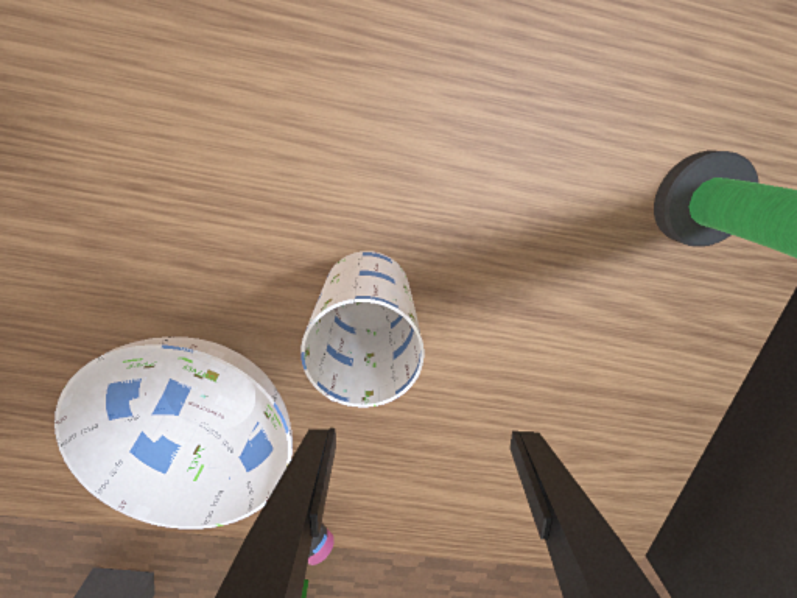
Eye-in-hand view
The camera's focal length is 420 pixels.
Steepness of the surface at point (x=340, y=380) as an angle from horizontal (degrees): 89
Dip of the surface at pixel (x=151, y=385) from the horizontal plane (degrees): 43
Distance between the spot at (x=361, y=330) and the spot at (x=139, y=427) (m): 0.263
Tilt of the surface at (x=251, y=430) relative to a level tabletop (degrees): 44
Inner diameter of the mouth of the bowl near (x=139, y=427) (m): 0.206
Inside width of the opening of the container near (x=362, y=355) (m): 0.087
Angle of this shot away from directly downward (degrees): 22
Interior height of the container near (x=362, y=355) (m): 0.132
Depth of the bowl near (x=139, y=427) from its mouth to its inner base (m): 0.085
